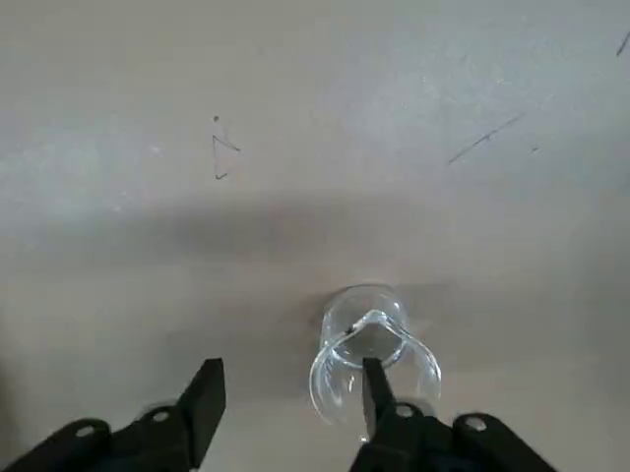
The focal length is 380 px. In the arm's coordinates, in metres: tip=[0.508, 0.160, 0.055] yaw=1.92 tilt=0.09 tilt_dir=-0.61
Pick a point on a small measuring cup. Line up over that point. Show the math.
Small measuring cup: at (370, 344)
Where the gripper would land: (306, 325)
Gap right in the image ≈ 0.034 m
Gap up in the image ≈ -0.009 m
Image right, in the arm's axes = (cos(yaw), sin(yaw)) = (cos(1.92), sin(1.92)) = (-0.342, 0.940)
Image up, in the arm's axes = (-sin(yaw), cos(yaw)) = (-0.940, -0.342)
Move = gap right × image right + gap up × image up = 0.034 × (-0.342, 0.940) + (-0.009) × (-0.940, -0.342) = (-0.003, 0.035) m
New position = tip + move = (0.508, 0.160) + (-0.003, 0.035) = (0.505, 0.195) m
Distance to move = √((-0.003)² + 0.035²) = 0.035 m
Lined up already (within 0.02 m)? 0.035 ≥ 0.02, so no
